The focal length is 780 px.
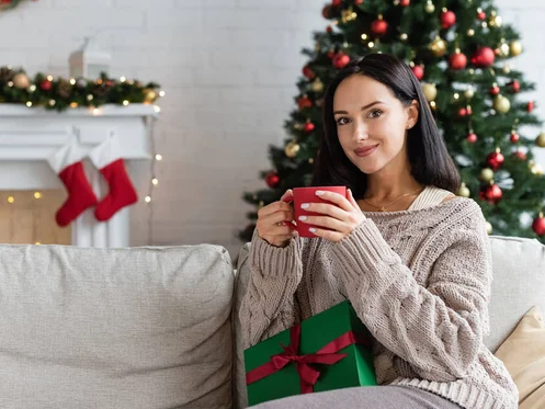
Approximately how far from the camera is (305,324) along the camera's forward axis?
5.14ft

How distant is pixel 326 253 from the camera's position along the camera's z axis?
68.1 inches

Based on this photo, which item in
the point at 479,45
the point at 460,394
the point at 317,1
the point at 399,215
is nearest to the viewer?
the point at 460,394

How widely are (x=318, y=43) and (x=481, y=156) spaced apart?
77 cm

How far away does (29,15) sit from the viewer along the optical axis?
3.61 meters

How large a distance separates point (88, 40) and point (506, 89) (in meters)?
1.75

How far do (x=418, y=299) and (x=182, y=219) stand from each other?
2.37 metres

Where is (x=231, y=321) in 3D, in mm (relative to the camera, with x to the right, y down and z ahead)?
(-97, 281, 1871)

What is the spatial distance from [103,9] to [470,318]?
2689 mm

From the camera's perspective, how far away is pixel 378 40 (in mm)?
2861

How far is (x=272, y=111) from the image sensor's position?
367 cm

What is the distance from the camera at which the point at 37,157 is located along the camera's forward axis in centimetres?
323

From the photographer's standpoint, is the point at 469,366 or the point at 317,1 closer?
the point at 469,366

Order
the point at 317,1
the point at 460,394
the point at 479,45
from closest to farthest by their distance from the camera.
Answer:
the point at 460,394
the point at 479,45
the point at 317,1

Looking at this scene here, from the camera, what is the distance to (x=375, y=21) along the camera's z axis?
282 centimetres

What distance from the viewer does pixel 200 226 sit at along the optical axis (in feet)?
12.1

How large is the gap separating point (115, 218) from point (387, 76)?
1.90 metres

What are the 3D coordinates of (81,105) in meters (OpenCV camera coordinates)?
(-0.78, -0.40, 3.19)

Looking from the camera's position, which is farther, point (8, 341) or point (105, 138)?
point (105, 138)

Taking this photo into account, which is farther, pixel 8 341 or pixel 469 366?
pixel 8 341

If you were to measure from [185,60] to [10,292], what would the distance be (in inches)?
81.5

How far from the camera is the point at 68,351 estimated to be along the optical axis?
174 cm

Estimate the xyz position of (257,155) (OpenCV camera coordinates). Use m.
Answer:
(-0.07, -0.23, 3.69)
